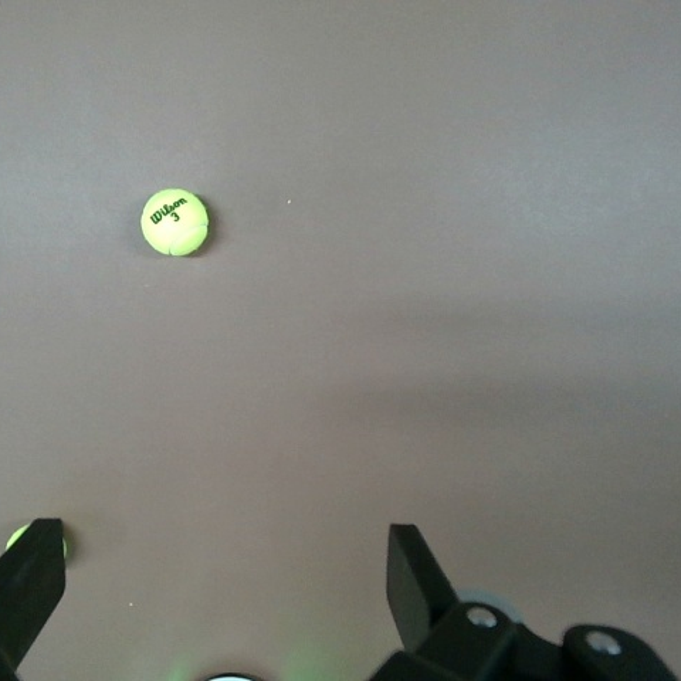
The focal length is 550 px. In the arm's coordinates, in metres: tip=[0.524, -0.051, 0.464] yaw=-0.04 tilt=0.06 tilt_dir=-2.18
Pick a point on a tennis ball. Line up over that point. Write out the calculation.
Tennis ball: pixel (176, 222)
Spot straight below the gripper: (266, 343)
Error right in the image ≈ -0.087 m
Error up in the image ≈ 0.135 m
Image right, in the arm's axes = (cos(yaw), sin(yaw)) = (cos(-0.04), sin(-0.04)) = (0.999, -0.040)
Image up, in the arm's axes = (-sin(yaw), cos(yaw)) = (0.040, 0.999)
Move = error right × image right + error up × image up = -0.087 × (0.999, -0.040) + 0.135 × (0.040, 0.999) = (-0.082, 0.138) m
Goal = tip + move = (0.524, -0.051) + (-0.082, 0.138) = (0.442, 0.087) m
Distance to move = √((-0.082)² + 0.138²) = 0.161 m
Already lined up (within 0.02 m)? 0.161 ≥ 0.02, so no
